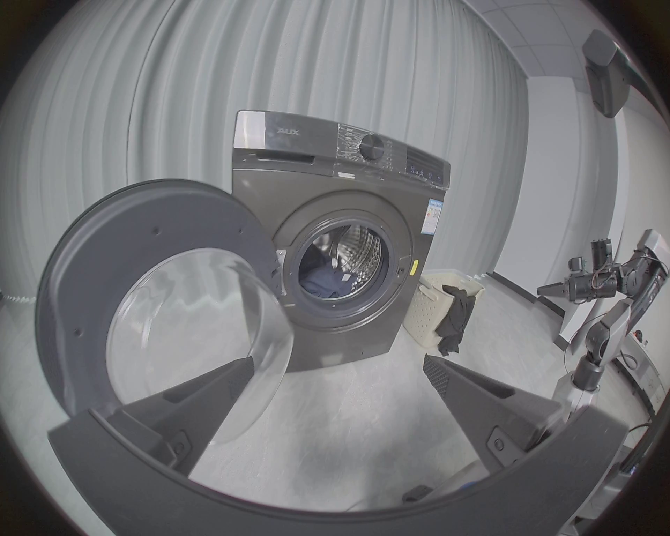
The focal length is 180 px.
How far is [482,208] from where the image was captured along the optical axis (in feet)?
4.56

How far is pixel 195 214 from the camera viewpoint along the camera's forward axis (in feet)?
0.58

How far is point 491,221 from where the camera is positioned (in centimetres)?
153.3

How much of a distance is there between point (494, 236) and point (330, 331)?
226.1 centimetres

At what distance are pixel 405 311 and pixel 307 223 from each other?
1.715 ft

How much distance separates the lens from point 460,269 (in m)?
1.69

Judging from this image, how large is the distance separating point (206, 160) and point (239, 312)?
2.611 feet

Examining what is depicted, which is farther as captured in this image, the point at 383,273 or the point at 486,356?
the point at 486,356

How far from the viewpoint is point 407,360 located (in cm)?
79.2

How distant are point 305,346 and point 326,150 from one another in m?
0.59

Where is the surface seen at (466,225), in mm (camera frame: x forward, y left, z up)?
(1408, -1198, 380)

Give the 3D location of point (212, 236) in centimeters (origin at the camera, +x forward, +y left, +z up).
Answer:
(21.1, 16.3, 4.1)

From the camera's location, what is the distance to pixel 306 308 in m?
0.54

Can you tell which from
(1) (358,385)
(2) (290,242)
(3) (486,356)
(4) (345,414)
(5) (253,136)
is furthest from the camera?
(3) (486,356)

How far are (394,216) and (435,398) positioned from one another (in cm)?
75.6

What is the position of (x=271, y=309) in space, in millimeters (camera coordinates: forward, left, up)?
(313, 115, -78)

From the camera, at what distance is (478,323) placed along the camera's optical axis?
110.2 centimetres

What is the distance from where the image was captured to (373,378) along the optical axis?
692mm

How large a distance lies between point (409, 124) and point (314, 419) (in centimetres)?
152.2

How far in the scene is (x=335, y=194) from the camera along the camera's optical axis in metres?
0.41

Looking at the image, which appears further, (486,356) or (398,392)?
(486,356)

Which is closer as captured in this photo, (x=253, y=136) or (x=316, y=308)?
(x=253, y=136)

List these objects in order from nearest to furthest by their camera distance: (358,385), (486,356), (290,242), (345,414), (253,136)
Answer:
(253,136) → (290,242) → (345,414) → (358,385) → (486,356)
